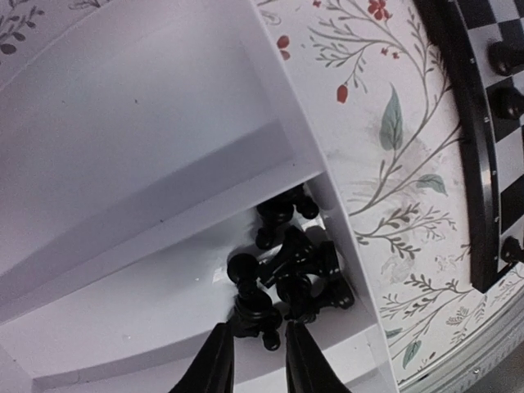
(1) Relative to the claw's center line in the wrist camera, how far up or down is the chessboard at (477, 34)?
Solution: 5 inches up
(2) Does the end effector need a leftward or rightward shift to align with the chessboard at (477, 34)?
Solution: right
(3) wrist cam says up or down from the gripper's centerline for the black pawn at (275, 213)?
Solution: up
